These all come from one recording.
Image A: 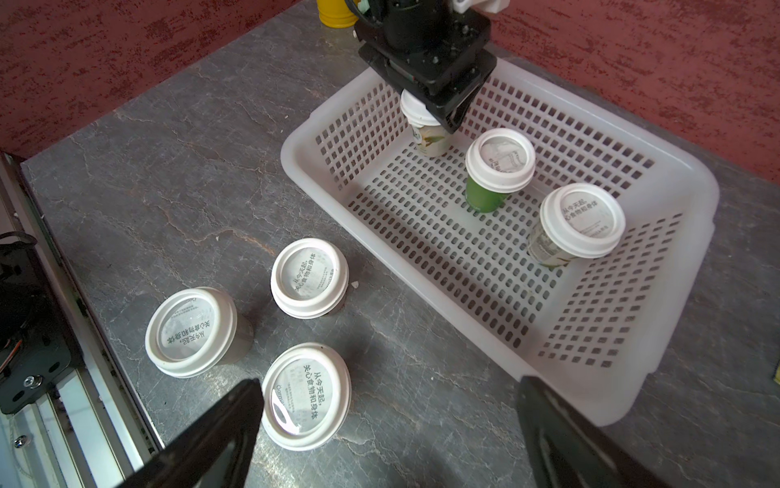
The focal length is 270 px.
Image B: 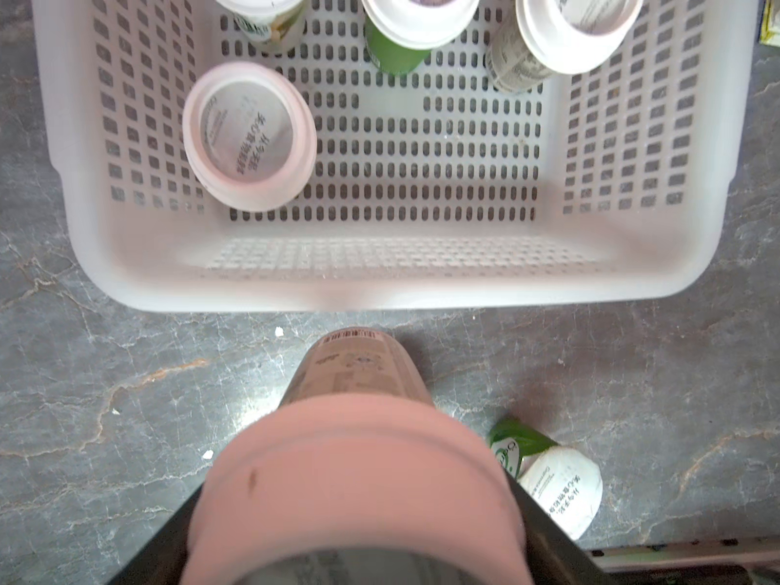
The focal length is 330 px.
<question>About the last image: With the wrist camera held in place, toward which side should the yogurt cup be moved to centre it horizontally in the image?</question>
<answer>Right</answer>
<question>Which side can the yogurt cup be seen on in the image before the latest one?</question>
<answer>Right</answer>
